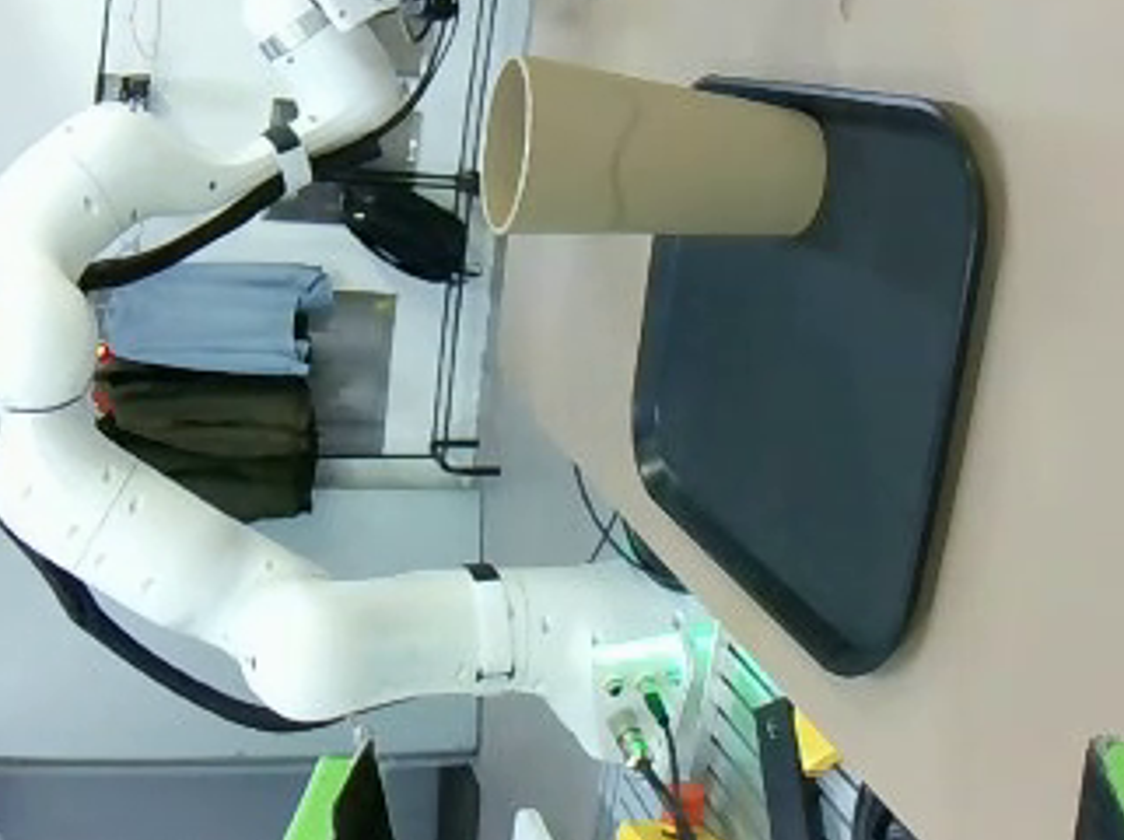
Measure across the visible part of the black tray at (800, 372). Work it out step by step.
True size ≈ 26.4 cm
Edge pixels: (767, 610), (841, 94)
Size in pixels = √((841 − 767)² + (610 − 94)²) = 521 px
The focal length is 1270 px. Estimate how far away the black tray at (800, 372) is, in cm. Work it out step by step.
Distance = focal length × true size ÷ size in pixels = 1270 × 26.4 ÷ 521 = 64.4 cm
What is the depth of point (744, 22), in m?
0.72
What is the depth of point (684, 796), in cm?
105.8
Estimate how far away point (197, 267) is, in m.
4.02
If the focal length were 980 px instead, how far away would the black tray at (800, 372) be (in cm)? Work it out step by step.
Distance = focal length × true size ÷ size in pixels = 980 × 26.4 ÷ 521 = 49.7 cm
